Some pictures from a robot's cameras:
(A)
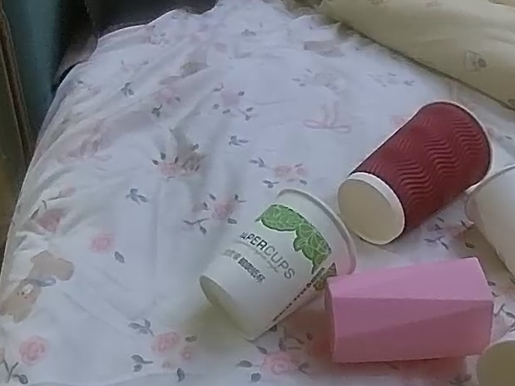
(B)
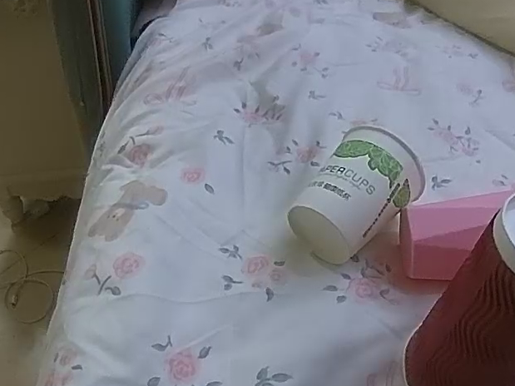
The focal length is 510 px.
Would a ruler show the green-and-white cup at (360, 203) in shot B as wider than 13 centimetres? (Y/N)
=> N
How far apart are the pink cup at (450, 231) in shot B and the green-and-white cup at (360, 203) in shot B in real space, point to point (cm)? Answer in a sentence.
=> A straight line from the pink cup at (450, 231) in shot B to the green-and-white cup at (360, 203) in shot B would be 6.1 centimetres long.
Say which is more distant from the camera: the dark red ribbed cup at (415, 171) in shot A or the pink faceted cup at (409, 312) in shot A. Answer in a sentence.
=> Ranking the dark red ribbed cup at (415, 171) in shot A and the pink faceted cup at (409, 312) in shot A by depth, the farther comes out as the dark red ribbed cup.
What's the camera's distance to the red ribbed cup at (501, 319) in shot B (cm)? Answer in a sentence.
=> In camera coordinates, the red ribbed cup at (501, 319) in shot B has a depth of 22.4 centimetres.
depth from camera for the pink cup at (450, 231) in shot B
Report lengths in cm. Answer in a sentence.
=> The distance between the camera and the pink cup at (450, 231) in shot B comes out to 32.3 centimetres.
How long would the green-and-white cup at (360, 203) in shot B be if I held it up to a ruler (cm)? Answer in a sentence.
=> Measured end to end, the green-and-white cup at (360, 203) in shot B is approximately 9.9 centimetres.
